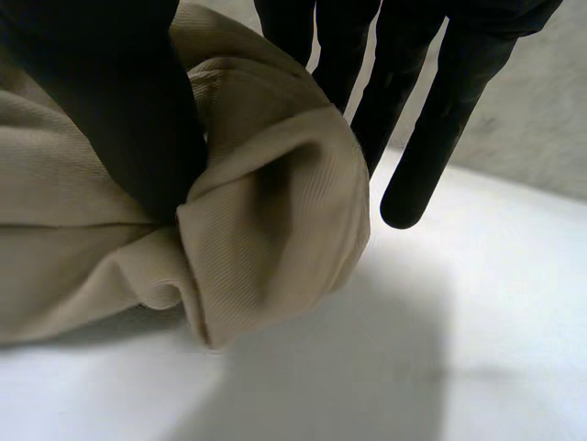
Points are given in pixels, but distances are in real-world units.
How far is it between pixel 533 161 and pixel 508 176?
0.038 m

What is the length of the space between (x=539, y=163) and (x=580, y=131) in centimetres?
6.1

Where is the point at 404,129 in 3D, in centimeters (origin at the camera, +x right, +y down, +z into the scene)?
(19.0, -14.8, 60.3)

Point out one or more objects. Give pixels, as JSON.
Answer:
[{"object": "garment", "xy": [266, 201]}]

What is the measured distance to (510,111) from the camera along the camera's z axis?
1.728ft

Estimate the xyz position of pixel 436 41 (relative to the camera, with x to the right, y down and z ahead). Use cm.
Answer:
(22.3, -26.9, 54.9)

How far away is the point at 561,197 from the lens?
513mm

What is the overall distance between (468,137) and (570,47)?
16.2 centimetres

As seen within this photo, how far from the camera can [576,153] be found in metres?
0.503

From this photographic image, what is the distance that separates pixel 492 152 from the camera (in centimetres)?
55.1

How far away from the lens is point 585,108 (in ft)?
1.596

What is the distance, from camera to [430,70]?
1.837 ft

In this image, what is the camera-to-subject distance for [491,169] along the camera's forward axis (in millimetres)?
557

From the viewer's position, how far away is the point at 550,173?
20.56 inches
